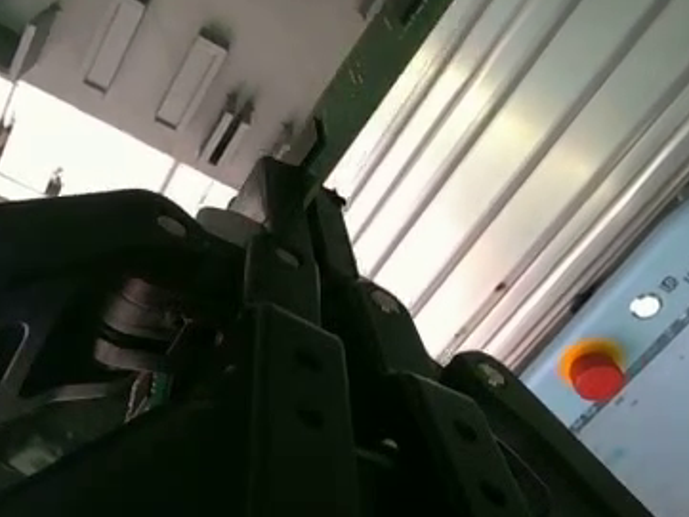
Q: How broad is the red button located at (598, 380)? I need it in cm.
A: 3.1
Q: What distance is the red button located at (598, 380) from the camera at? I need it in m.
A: 0.446
